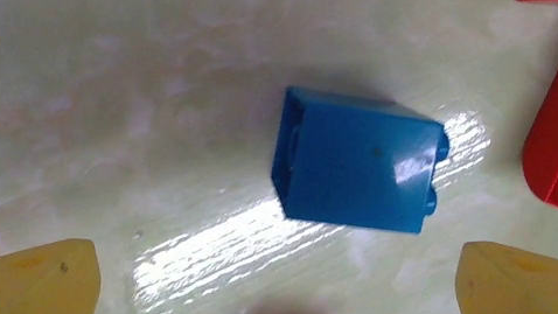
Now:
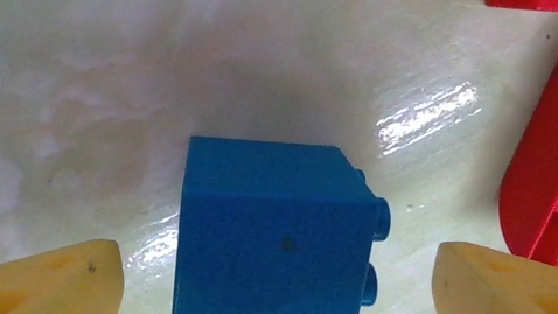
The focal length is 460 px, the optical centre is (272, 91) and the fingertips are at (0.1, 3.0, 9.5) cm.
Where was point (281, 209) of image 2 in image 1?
[373, 122]
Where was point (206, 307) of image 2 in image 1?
[311, 196]
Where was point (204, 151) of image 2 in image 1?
[304, 92]
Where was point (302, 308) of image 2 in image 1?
[383, 204]
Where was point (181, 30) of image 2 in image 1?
[288, 2]
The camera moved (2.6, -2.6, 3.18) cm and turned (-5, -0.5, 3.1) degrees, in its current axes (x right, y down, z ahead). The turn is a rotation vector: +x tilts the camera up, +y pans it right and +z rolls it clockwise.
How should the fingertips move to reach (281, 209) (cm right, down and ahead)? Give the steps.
In image 1: (373, 122)
Lens distortion: small
Corrected for the turn = (373, 122) rotated by (5, 0.5, -3.1) degrees = (378, 76)
Disparity in y = 76 − 209 = -133 px
Pixels from centre = 76 − 91 = -15 px
Depth = (focal length × move down − pixels from centre × move ahead) ÷ disparity = (460 × (-2.6) − (-15) × 3.18) ÷ (-133) = (-1196 − (-47.7)) ÷ (-133) = -1148.3 ÷ (-133) = 8.6 cm
Right of the camera = (x − centre x) × depth ÷ focal length = (281 − 272) × 8.6 ÷ 460 = 0.2 cm
Down from the camera = (y − centre y) × depth ÷ focal length = (209 − 91) × 8.6 ÷ 460 = 2.2 cm
Offset = (right, down, depth) − fingertips = (0.2, 2.2, 8.6) − (0.1, 3.0, 9.5) = (0.1, -0.8, -0.9) cm
Between the fingers? maybe
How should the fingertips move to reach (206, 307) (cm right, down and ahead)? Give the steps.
In image 1: (311, 196)
Lens distortion: small
Corrected for the turn = (311, 196) rotated by (5, 0.5, -3.1) degrees = (319, 152)
Disparity in y = 152 − 307 = -155 px
Pixels from centre = 152 − 91 = 61 px
Depth = (focal length × move down − pixels from centre × move ahead) ÷ disparity = (460 × (-2.6) − 61 × 3.18) ÷ (-155) = (-1196 − 193.98) ÷ (-155) = -1389.98 ÷ (-155) = 9.0 cm
Right of the camera = (x − centre x) × depth ÷ focal length = (206 − 272) × 9.0 ÷ 460 = -1.3 cm
Down from the camera = (y − centre y) × depth ÷ focal length = (307 − 91) × 9.0 ÷ 460 = 4.2 cm
Offset = (right, down, depth) − fingertips = (-1.3, 4.2, 9.0) − (0.1, 3.0, 9.5) = (-1.4, 1.2, -0.5) cm
Between the fingers? yes
